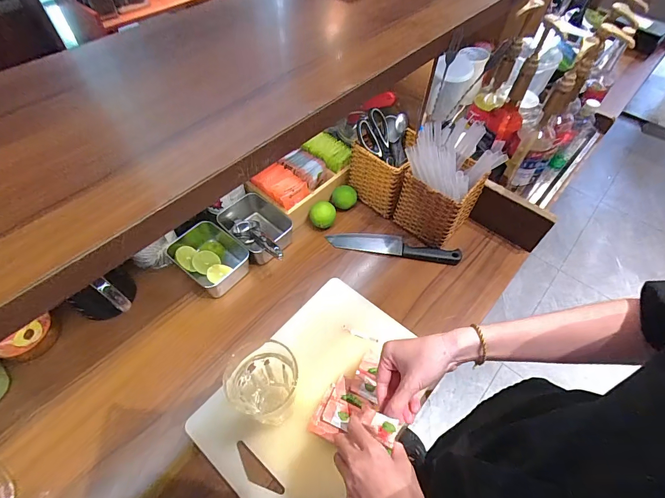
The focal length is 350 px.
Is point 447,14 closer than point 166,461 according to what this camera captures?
No

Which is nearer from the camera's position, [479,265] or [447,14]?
[447,14]

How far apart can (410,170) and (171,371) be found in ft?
1.76

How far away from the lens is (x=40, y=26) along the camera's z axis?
1624mm

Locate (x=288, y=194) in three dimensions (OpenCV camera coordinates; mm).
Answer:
(-86, -107, 693)

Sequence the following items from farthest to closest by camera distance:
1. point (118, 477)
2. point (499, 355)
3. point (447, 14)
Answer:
point (447, 14) → point (118, 477) → point (499, 355)

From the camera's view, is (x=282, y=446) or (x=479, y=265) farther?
(x=479, y=265)

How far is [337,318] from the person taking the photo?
0.62 m

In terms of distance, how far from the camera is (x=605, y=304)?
1.246 ft

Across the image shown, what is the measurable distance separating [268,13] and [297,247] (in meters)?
0.50

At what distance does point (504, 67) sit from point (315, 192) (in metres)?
0.50

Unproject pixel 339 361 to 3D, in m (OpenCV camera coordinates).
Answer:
(0.012, 0.186, 0.581)

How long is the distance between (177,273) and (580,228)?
71.26 inches

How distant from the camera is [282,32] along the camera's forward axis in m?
0.77

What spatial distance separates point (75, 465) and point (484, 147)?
94.8cm

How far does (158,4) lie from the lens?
164.0cm

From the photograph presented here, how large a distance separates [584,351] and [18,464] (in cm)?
74.1

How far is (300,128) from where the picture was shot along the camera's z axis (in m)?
0.42

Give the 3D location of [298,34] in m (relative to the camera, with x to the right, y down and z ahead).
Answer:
(-0.076, -0.481, 0.788)

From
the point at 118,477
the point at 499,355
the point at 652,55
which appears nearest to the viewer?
the point at 499,355

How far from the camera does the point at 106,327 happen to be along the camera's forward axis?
61.2 centimetres

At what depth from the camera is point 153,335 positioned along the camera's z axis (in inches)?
23.92

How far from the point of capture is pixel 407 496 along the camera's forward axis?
0.33 m
